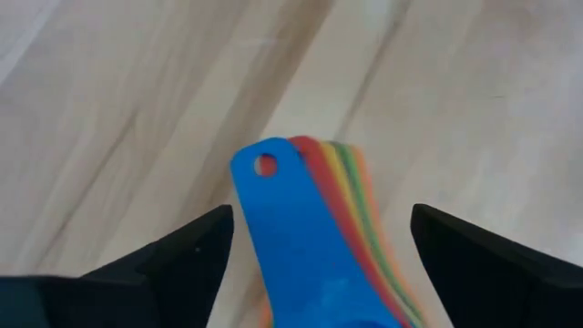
1. Check whether the distance from the camera to the spot at pixel 95,224 exceeds 30 cm.
No.
2. Less than 30 cm from the camera: is that where the spot at pixel 132,188 is?
Yes.
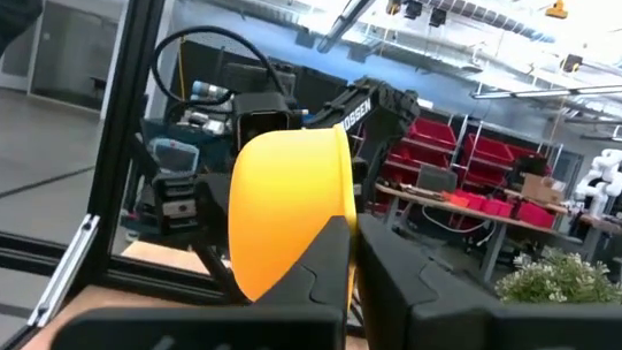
3. Check whether the distance from the camera to the spot at pixel 197,293 exceeds 90 cm.
No.
4. Less than 250 cm from the camera: is that where the spot at pixel 50,143 is?
No.
